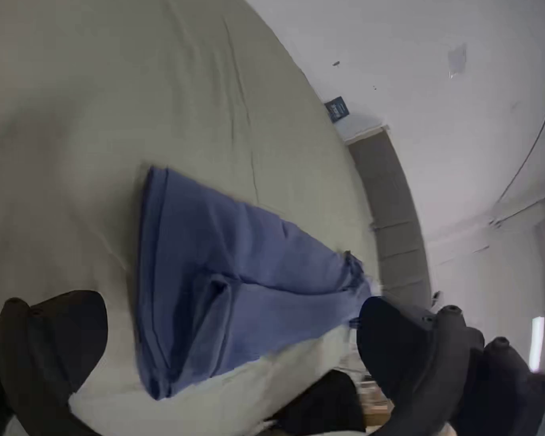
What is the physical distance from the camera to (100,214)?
115 mm

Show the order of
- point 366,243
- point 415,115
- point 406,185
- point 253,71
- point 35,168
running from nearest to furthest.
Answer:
1. point 35,168
2. point 253,71
3. point 366,243
4. point 406,185
5. point 415,115

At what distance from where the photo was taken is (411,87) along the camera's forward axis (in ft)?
3.69

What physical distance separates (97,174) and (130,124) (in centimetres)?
5.5

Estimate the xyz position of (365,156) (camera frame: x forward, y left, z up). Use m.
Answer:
(1.378, -0.615, 0.379)

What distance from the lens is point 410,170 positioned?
1.99 meters

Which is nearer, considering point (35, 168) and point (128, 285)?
point (35, 168)

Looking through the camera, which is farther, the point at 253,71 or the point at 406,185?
the point at 406,185

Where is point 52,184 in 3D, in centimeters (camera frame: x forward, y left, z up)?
(8.8, 12.7, 1.6)

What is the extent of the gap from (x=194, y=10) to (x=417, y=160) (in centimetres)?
220.3

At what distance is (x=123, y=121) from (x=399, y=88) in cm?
154.2

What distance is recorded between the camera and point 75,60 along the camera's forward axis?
0.10 metres

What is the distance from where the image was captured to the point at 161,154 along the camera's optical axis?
16.8cm

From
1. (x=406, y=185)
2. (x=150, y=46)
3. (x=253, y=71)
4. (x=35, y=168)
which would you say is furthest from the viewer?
(x=406, y=185)

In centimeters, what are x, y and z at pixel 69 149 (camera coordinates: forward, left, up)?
(9.9, 12.8, 4.1)

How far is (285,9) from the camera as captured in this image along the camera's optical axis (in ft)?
2.32

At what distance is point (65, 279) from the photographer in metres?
0.09

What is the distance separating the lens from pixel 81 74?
0.10 meters

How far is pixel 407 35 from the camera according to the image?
802 mm

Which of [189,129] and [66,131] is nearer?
[66,131]

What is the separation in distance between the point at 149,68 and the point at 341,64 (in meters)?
1.17

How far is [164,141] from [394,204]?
1284mm

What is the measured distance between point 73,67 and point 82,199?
111mm
